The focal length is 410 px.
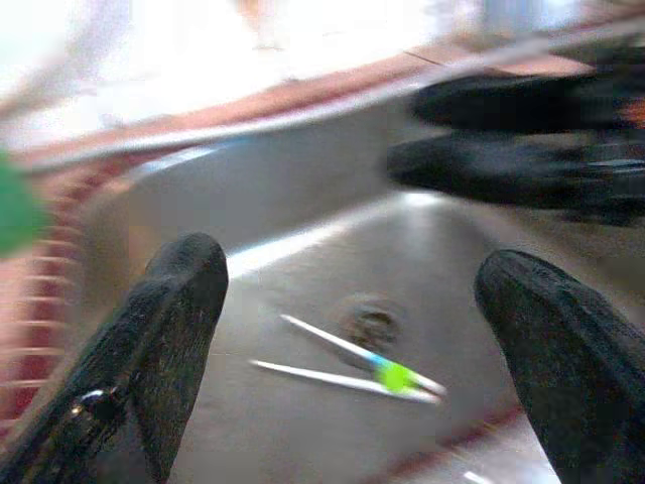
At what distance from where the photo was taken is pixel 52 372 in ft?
0.62

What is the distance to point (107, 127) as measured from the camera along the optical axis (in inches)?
15.68

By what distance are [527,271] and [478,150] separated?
0.07 m

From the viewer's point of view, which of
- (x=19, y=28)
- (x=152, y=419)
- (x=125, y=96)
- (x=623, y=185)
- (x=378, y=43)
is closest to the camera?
(x=152, y=419)

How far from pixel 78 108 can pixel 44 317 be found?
0.25 m

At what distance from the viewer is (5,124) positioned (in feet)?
1.19

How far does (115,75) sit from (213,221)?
0.535ft

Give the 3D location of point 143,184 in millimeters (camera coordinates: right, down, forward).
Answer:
(-156, -49, 348)

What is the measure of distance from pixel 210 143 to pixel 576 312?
1.126ft

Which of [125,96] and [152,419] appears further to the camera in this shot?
[125,96]

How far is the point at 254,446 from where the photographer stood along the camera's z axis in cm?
30.1

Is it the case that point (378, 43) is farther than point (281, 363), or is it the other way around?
point (378, 43)

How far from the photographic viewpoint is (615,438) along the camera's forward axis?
0.198ft

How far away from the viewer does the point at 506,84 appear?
6.37 inches

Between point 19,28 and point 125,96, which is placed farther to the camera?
point 125,96

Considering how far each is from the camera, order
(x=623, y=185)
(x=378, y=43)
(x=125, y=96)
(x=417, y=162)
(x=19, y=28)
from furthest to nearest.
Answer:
(x=378, y=43) → (x=125, y=96) → (x=19, y=28) → (x=417, y=162) → (x=623, y=185)

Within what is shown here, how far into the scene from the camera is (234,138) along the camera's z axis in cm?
36.9

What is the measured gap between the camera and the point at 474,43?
1.451ft

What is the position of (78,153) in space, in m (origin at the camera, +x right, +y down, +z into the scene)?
(-0.214, -0.075, 0.349)

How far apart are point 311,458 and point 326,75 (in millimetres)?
374

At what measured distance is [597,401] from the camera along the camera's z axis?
0.208ft

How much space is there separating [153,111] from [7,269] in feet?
0.73

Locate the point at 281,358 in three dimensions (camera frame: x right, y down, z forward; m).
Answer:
(-0.038, 0.104, 0.356)
